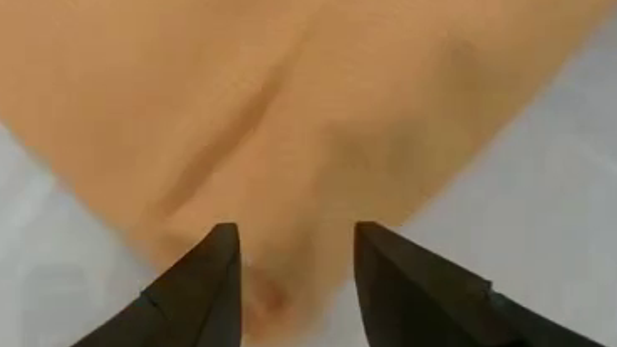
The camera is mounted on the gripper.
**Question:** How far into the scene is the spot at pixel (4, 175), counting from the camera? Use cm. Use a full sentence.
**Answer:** From the look of it, the spot at pixel (4, 175) is 16.6 centimeters from the camera.

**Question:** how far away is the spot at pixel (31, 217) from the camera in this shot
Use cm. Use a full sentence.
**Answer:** The image puts the spot at pixel (31, 217) at a depth of 16.7 centimeters.

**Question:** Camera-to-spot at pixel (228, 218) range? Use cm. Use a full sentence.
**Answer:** From where the picture was taken, the spot at pixel (228, 218) is about 17.8 centimeters away.

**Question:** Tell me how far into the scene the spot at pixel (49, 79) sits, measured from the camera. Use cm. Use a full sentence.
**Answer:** Seen from the camera, the spot at pixel (49, 79) lies at a depth of 17.2 centimeters.

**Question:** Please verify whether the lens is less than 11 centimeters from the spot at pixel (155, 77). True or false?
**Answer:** false

